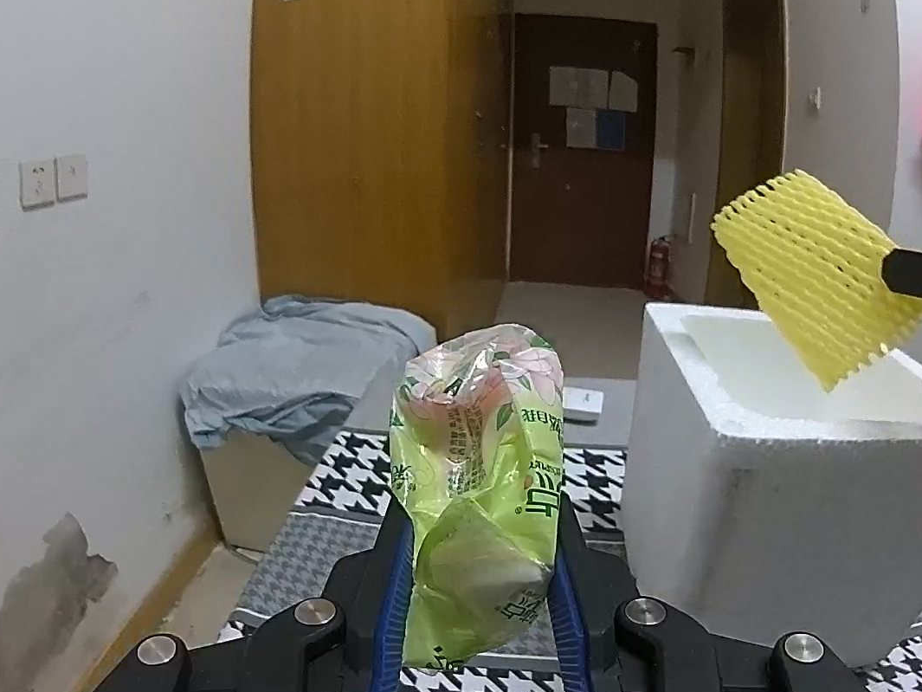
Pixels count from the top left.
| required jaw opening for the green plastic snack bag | 3.6 centimeters. |
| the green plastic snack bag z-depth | 12.4 centimeters. |
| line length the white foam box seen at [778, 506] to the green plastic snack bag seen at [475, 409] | 14.2 centimeters. |
